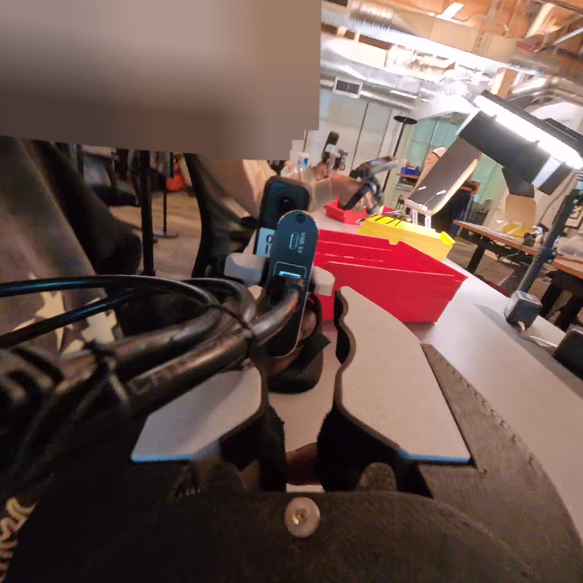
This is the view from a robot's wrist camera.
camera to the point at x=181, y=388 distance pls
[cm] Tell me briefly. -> The point at x=181, y=388 sits 7 centimetres from the camera.
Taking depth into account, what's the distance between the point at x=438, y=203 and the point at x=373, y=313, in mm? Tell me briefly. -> The distance of the point at x=438, y=203 from the point at x=373, y=313 is about 1172 millimetres.
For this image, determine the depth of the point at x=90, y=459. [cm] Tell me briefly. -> The point at x=90, y=459 has a depth from the camera of 6 centimetres.
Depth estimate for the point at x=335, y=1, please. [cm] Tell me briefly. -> The camera is separated from the point at x=335, y=1 by 378 centimetres.
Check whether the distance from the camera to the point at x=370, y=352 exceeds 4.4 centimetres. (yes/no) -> yes
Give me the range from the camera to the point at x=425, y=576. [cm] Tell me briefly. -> The z-distance from the camera to the point at x=425, y=576 is 4 centimetres.
